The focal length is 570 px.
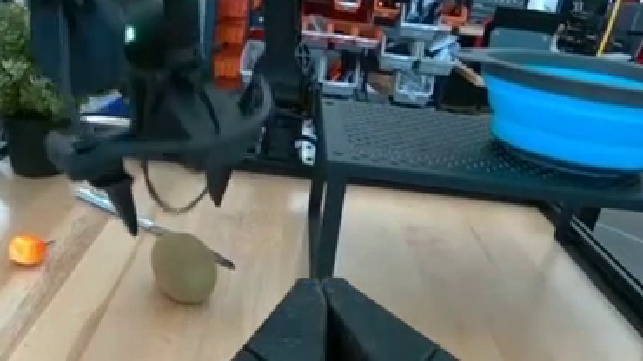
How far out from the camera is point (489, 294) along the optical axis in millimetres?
562

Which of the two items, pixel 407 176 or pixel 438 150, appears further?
pixel 438 150

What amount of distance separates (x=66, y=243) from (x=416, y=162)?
336 millimetres

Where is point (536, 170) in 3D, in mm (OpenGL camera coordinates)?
(179, 7, -496)

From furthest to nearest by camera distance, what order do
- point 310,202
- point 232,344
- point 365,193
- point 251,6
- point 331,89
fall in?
point 251,6 > point 331,89 > point 365,193 > point 310,202 > point 232,344

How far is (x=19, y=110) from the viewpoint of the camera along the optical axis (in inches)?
23.44

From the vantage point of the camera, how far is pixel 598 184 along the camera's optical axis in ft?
1.58

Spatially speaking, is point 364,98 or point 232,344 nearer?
point 232,344

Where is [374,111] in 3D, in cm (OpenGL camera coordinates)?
(5.4, 7.3, -61.3)

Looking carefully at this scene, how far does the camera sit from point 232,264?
53.5 cm

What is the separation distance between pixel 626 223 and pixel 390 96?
1.61 metres

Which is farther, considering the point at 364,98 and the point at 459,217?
the point at 364,98

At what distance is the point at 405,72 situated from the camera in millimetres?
2300

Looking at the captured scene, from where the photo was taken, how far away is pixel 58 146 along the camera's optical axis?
374 millimetres

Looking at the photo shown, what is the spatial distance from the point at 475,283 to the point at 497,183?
157 mm

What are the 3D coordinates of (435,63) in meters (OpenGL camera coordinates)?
(0.437, 0.457, -2.280)

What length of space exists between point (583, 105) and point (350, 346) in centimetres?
43.4

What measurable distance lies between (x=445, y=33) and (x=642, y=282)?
1839 millimetres

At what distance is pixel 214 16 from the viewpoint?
263.0 cm

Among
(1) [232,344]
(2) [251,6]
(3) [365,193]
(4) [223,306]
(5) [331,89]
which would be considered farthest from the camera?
(2) [251,6]

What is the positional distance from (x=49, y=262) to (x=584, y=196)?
1.505 feet

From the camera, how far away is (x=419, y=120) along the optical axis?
605mm

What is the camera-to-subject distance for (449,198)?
79.1 centimetres
